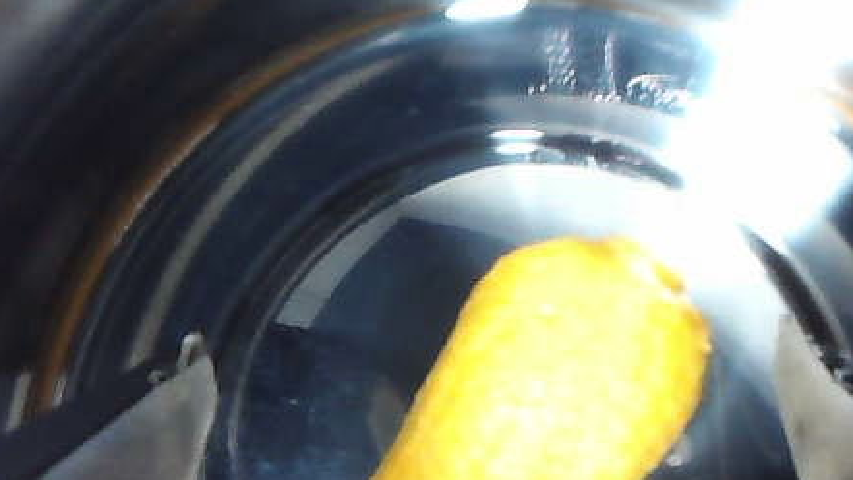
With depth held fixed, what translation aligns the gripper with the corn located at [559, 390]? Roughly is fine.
1 cm right, 0 cm down
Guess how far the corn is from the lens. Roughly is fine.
About 13 cm
